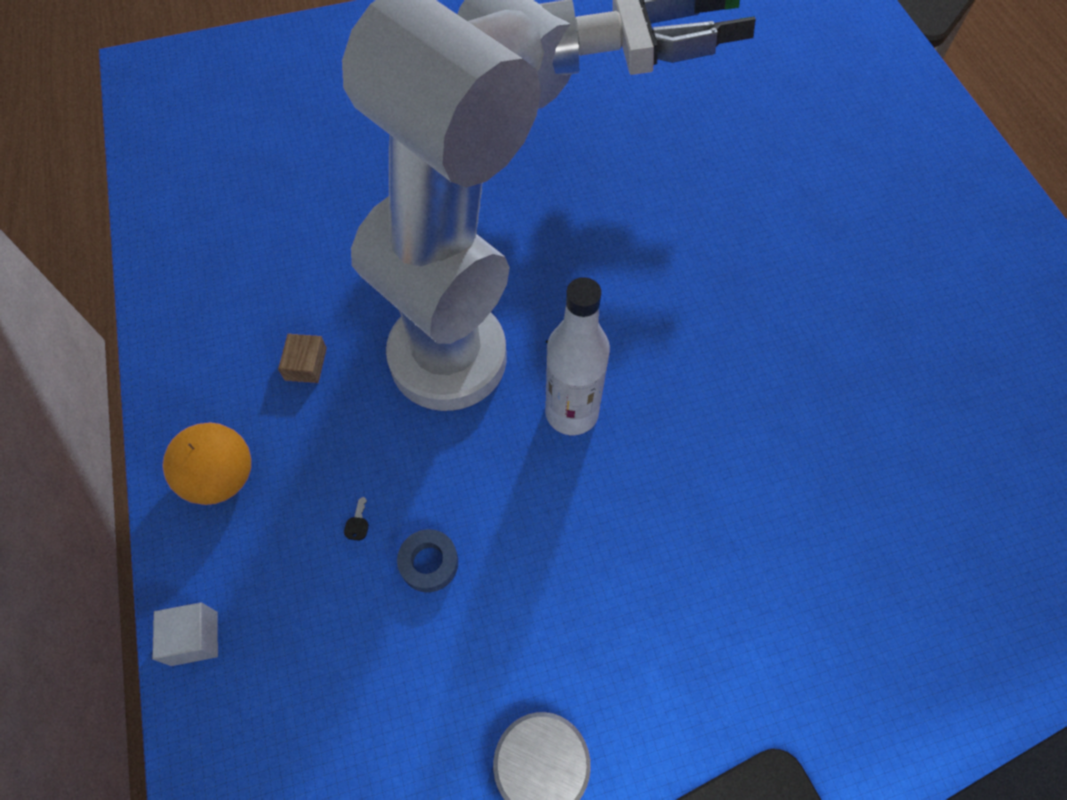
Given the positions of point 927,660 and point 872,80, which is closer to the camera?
point 927,660

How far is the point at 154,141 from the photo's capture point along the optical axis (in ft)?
3.466

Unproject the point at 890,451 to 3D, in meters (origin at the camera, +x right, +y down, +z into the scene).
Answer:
(0.389, 0.056, 0.850)

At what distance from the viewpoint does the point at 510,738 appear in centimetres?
68.7

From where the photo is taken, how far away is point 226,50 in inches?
44.82

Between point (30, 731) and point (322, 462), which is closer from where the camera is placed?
point (322, 462)

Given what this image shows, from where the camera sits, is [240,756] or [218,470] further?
[218,470]

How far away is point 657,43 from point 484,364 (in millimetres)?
407

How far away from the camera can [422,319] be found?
27.70 inches

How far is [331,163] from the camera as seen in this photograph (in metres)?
1.039

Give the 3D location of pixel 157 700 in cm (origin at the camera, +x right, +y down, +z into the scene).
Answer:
(-35.4, 28.3, 73.4)

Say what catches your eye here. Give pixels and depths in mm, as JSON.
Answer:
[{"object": "block", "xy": [302, 358], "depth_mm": 870}]

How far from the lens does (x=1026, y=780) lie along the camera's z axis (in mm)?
534

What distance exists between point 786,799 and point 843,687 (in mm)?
119

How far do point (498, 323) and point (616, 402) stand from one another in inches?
6.35

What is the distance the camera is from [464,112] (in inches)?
21.26

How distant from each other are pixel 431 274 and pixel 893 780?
0.615m

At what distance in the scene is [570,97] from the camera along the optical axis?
3.592ft
